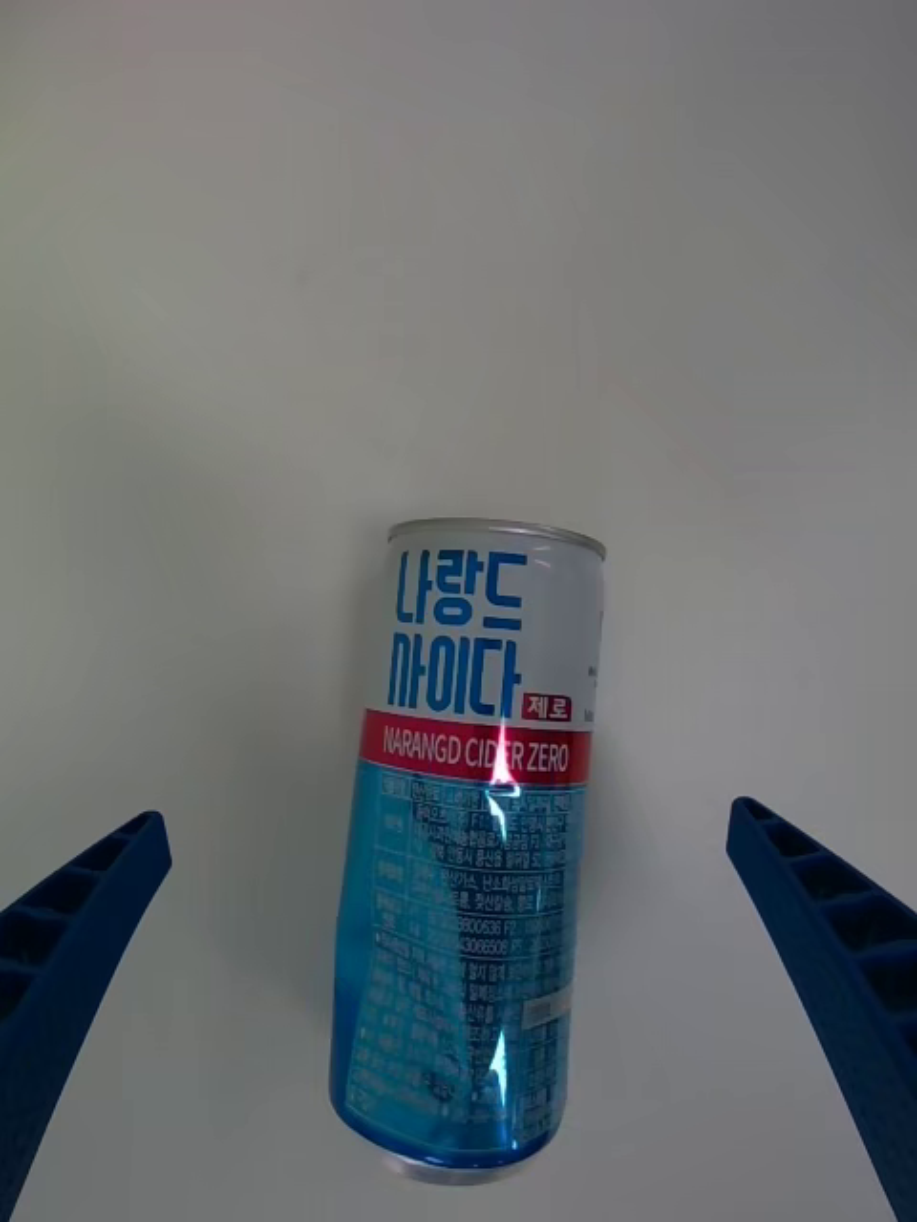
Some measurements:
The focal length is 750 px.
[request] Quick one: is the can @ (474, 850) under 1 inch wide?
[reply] no
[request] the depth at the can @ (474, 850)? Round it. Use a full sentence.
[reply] From where the picture was taken, the can @ (474, 850) is about 15 centimetres away.
